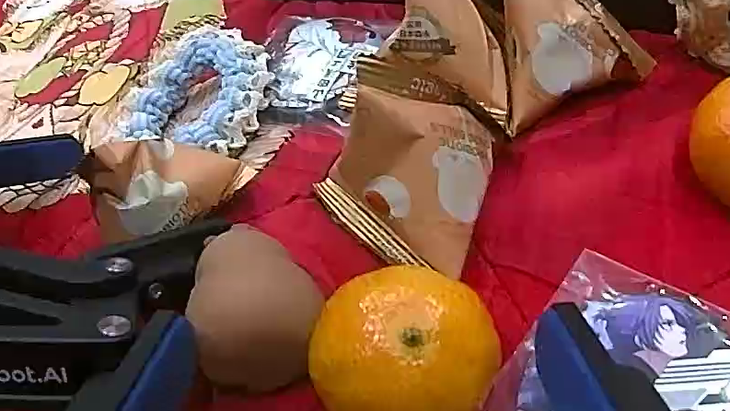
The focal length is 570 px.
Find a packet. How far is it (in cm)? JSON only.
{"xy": [408, 182], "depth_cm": 14.0}
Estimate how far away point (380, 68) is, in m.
0.144
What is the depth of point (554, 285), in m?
0.134
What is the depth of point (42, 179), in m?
0.204
